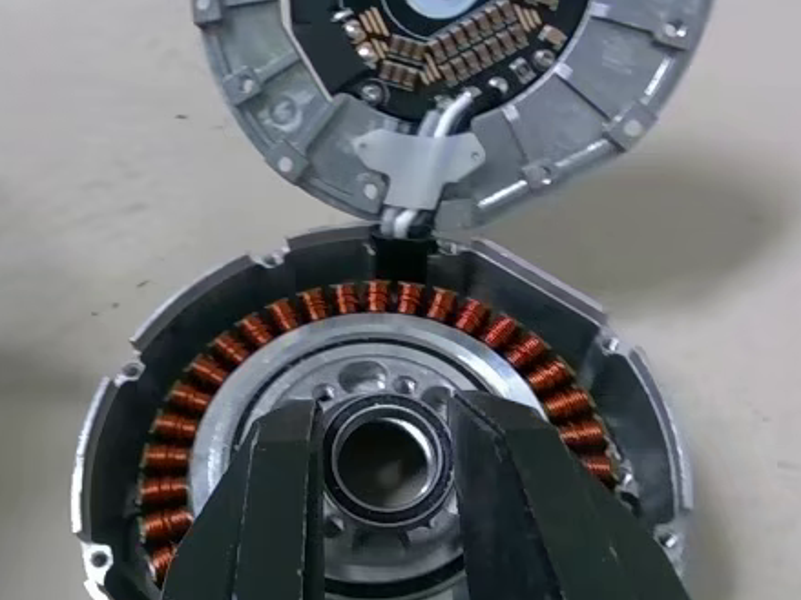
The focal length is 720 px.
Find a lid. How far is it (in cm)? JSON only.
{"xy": [429, 64], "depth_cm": 12.8}
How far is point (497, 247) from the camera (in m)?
0.126
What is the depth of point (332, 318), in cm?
12.4
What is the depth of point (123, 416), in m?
0.121
